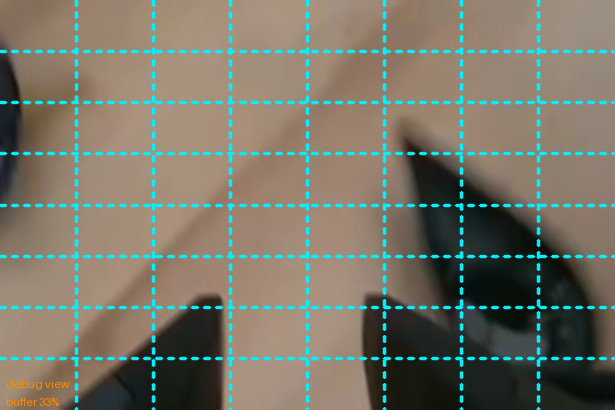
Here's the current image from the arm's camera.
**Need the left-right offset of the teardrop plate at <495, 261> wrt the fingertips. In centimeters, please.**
7.5 cm right, roughly.

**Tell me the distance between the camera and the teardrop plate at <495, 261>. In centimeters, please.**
20.9 cm from the camera.

